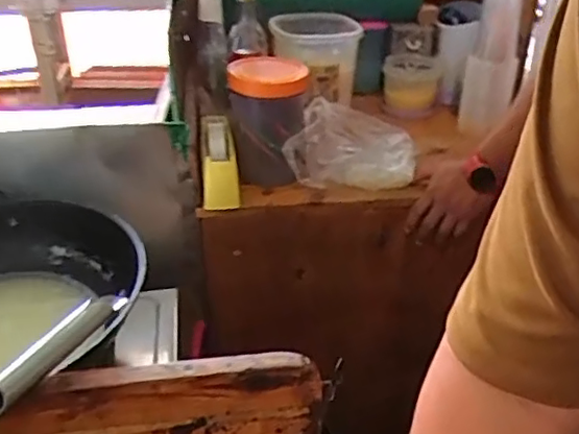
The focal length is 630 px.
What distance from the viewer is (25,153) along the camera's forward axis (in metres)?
0.776

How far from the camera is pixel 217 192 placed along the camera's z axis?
37.33 inches

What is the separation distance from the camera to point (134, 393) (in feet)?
1.382

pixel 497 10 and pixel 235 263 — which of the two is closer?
pixel 235 263

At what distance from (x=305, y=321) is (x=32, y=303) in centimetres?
48.2

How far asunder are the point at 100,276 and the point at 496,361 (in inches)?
19.75

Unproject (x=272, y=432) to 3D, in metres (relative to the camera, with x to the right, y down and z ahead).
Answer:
(-0.012, 0.159, 0.463)

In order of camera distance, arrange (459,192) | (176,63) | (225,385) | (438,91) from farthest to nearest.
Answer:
(438,91) → (459,192) → (176,63) → (225,385)

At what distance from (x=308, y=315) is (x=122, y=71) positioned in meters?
1.884

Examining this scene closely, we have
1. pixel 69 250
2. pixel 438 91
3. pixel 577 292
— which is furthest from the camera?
pixel 438 91

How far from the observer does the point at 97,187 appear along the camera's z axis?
32.73 inches

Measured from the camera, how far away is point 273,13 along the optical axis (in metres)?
1.193

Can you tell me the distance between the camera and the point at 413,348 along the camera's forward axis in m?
1.079

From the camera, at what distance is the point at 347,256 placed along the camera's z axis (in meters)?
1.027

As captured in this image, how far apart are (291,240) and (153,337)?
0.283m

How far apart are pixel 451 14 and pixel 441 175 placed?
48.1cm

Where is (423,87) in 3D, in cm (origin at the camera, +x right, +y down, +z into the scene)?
(28.1, -27.3, 131.9)

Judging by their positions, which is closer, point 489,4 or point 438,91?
point 489,4

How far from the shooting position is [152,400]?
16.79 inches

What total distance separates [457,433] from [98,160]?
0.594 metres

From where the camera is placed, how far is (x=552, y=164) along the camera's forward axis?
299mm

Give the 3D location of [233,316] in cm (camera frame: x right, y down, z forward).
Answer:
(-9.3, 16.4, 103.6)

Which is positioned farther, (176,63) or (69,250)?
(176,63)
